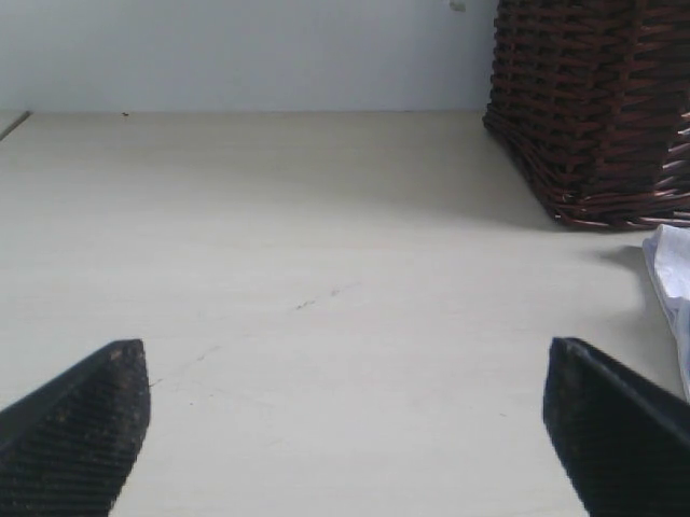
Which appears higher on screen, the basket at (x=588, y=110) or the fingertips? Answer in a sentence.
In the photo, the basket at (x=588, y=110) appears higher than the fingertips.
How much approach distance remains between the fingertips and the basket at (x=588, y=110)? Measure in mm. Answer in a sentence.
The forward distance from the fingertips along the gripper's pointing direction to the basket at (x=588, y=110) is 310 mm.
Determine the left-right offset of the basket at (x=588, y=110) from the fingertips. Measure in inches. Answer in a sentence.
Laterally, the basket at (x=588, y=110) lies away from the gripper tips by 7.2 in right.
